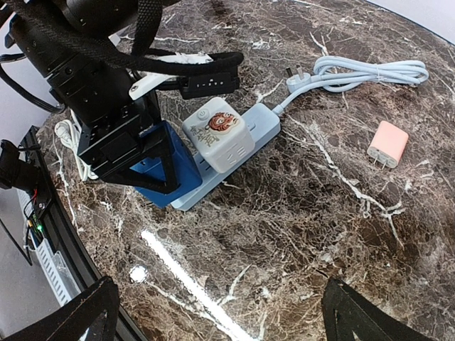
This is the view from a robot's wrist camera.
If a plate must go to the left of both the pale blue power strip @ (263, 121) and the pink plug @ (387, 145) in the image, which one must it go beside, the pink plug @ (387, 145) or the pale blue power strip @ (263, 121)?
the pale blue power strip
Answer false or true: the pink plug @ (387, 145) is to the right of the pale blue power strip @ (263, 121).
true
